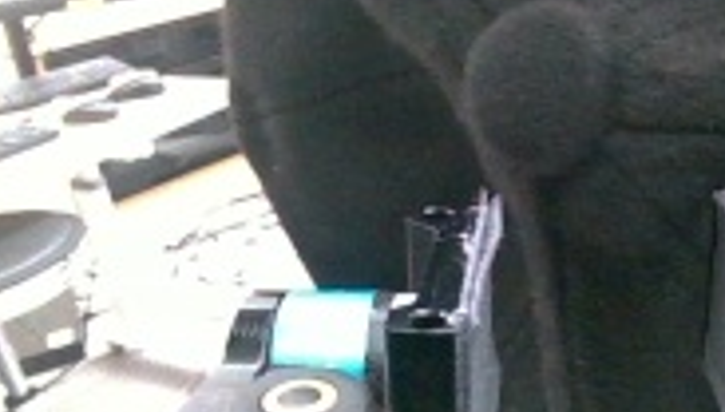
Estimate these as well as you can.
Operator: Depth to pixel (29, 101), please.
Robot: In camera coordinates, pixel (29, 101) has a depth of 1.72 m.
Operator: Depth to pixel (116, 108), please.
Robot: In camera coordinates, pixel (116, 108) has a depth of 1.60 m.
Operator: Depth to pixel (5, 255), please.
Robot: In camera coordinates, pixel (5, 255) has a depth of 1.27 m.
Operator: Depth to pixel (81, 97), please.
Robot: In camera coordinates, pixel (81, 97) has a depth of 1.71 m.
Operator: Depth to pixel (29, 73), please.
Robot: In camera coordinates, pixel (29, 73) has a depth of 1.92 m.
Operator: Depth to pixel (144, 370), please.
Robot: In camera coordinates, pixel (144, 370) has a depth of 2.05 m.
Operator: Judge whether pixel (21, 200) lies more than 0.89 m away from the camera. (Y/N)
Robot: Y.
